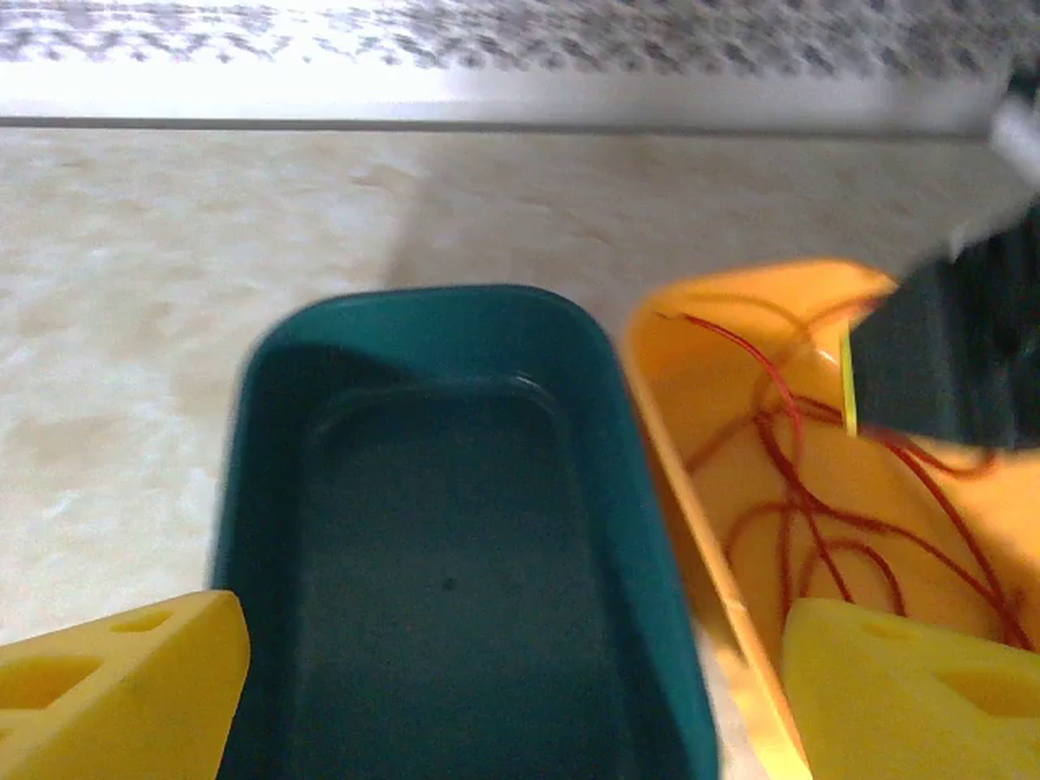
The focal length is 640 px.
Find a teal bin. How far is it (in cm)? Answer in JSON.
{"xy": [446, 561], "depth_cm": 29.2}
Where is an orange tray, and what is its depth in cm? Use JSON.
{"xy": [691, 381], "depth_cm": 35.1}
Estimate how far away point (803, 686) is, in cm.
8.9
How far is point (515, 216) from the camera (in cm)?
43.2
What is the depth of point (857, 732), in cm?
7.6
